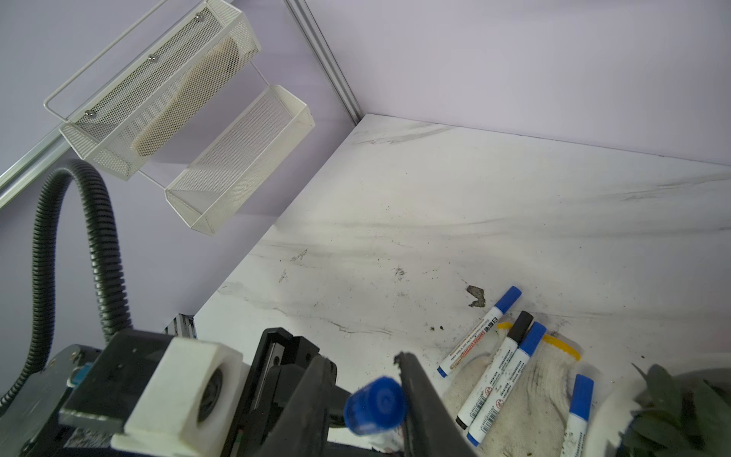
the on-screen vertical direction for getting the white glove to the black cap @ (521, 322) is up
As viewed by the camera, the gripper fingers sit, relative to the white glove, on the left.
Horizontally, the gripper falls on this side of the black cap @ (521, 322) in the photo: left
